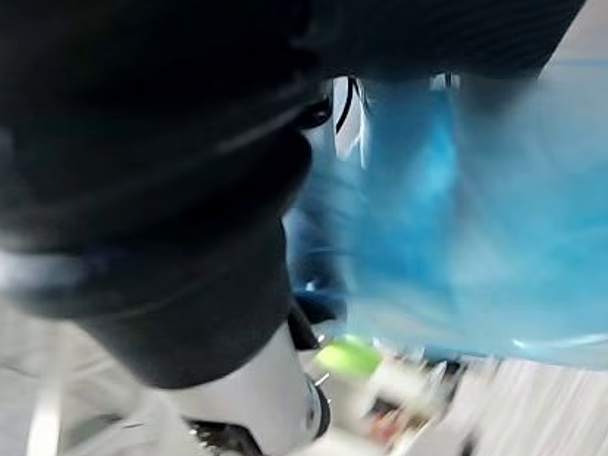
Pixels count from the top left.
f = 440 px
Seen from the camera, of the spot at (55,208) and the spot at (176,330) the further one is the spot at (176,330).
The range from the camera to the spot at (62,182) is 0.164m.
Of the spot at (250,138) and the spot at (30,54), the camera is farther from the spot at (250,138).
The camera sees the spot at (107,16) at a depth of 0.132m.
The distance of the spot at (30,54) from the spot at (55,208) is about 0.058m.
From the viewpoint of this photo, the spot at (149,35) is 0.138m away.
